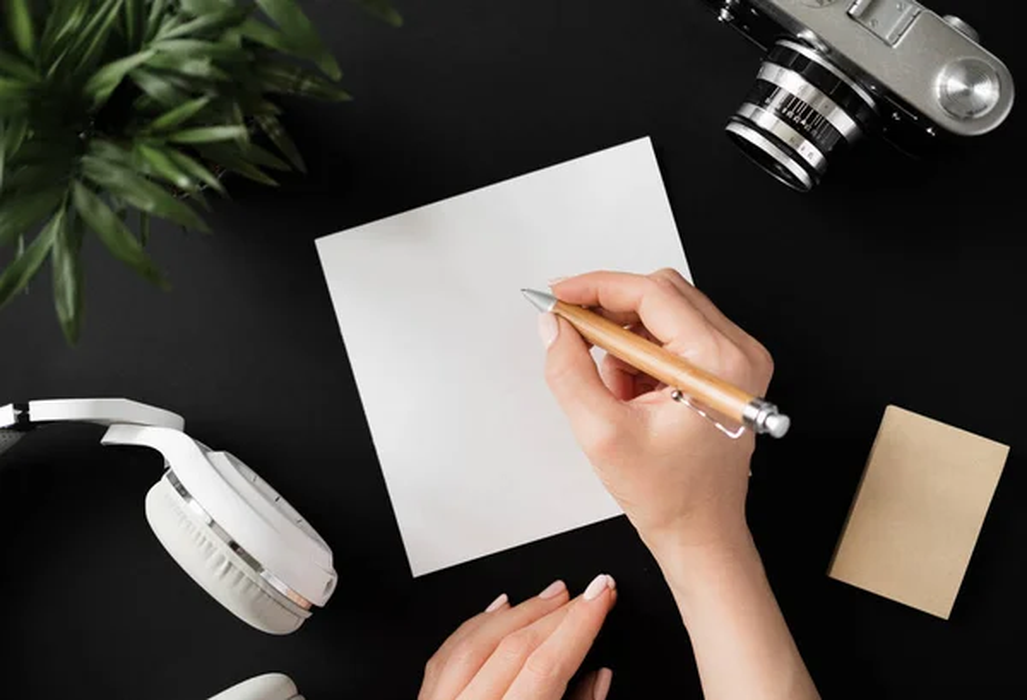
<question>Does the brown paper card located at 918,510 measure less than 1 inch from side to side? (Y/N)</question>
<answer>N</answer>
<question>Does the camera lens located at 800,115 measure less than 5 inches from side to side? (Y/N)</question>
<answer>Y</answer>
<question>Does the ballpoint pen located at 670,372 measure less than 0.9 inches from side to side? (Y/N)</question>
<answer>Y</answer>
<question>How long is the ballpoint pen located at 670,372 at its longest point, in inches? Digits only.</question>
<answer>4.9</answer>
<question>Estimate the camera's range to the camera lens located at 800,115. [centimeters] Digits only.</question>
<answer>66.3</answer>
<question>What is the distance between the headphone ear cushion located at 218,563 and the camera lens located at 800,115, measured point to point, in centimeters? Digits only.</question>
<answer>33.7</answer>
